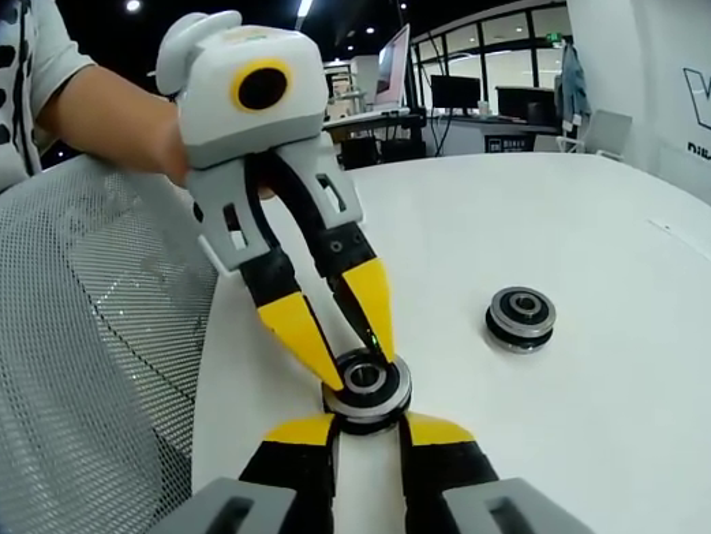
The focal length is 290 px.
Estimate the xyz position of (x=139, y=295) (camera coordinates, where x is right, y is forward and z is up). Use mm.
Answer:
(-164, 174, -20)

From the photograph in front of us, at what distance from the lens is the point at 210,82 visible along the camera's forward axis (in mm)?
77

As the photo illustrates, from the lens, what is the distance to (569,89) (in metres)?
1.435

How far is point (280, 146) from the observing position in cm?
12.9

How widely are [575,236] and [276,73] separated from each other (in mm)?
307

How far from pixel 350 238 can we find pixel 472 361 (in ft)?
0.303

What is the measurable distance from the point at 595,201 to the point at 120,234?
1.949ft

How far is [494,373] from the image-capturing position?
131mm

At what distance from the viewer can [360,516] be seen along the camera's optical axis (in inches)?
3.17

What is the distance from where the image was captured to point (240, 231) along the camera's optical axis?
0.407 feet

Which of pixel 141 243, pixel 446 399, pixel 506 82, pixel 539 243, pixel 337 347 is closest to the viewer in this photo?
pixel 446 399

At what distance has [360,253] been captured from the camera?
13.3 cm

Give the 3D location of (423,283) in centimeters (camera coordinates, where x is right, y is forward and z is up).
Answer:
(5.1, 21.0, -1.2)

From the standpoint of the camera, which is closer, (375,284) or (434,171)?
(375,284)

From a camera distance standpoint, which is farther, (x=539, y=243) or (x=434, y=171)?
(x=434, y=171)

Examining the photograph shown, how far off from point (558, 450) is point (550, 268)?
16.0 cm

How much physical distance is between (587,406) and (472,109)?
9.191 ft

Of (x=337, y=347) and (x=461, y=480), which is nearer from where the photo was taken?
(x=461, y=480)

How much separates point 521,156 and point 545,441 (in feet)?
2.311

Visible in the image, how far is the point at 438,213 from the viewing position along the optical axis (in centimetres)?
32.4

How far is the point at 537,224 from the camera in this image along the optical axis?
27.3 cm

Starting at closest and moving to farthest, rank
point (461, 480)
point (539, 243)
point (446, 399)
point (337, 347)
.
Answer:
point (461, 480), point (446, 399), point (337, 347), point (539, 243)

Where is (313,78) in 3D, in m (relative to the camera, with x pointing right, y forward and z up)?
(-0.017, 0.095, 0.074)
